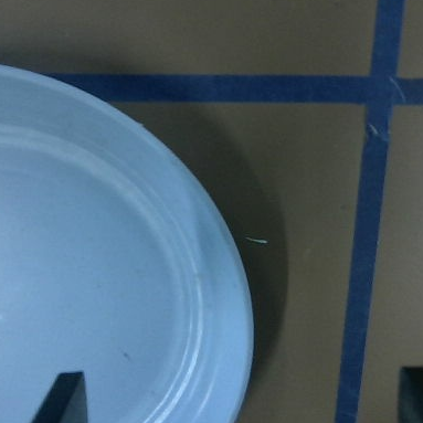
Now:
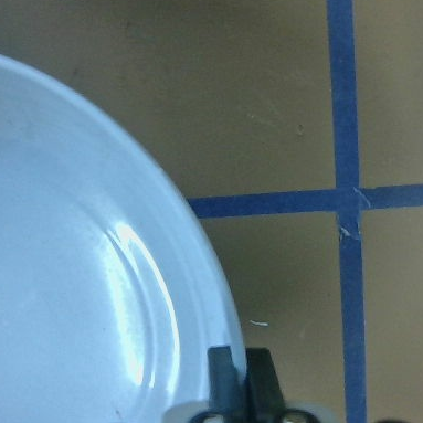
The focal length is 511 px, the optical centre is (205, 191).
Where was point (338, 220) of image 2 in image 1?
[366, 115]
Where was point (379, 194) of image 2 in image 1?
[417, 87]
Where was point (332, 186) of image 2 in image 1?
[366, 72]
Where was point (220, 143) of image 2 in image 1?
[240, 3]
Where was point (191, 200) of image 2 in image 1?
[194, 77]
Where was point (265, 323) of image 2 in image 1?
[264, 240]
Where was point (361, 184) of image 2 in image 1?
[399, 73]
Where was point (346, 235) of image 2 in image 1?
[373, 135]
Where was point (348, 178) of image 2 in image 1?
[385, 64]
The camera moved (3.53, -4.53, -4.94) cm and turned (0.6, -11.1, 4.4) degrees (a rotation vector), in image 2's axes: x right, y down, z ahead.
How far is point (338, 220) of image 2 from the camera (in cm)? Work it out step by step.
In image 1: (366, 115)
Lens distortion: small
Without the rotation = (366, 115) rotated by (-0.6, 11.1, -4.4) degrees = (476, 97)
Parallax in x = 476 - 338 = 138 px
Pixels from centre = 476 - 205 = 271 px
Depth = (focal length · move right - pixels from centre · move ahead) / parallax = (511 · 3.53 - 271 · (-4.94)) / 138 = (1803.83 - (-1338.74)) / 138 = 3142.57 / 138 = 22.8 cm
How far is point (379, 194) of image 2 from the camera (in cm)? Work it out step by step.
In image 1: (417, 87)
Lens distortion: small
Without the rotation = (417, 87) rotated by (-0.6, 11.1, -4.4) degrees = (534, 60)
Parallax in x = 534 - 379 = 155 px
Pixels from centre = 534 - 205 = 329 px
Depth = (focal length · move right - pixels from centre · move ahead) / parallax = (511 · 3.53 - 329 · (-4.94)) / 155 = (1803.83 - (-1625.26)) / 155 = 3429.09 / 155 = 22.1 cm
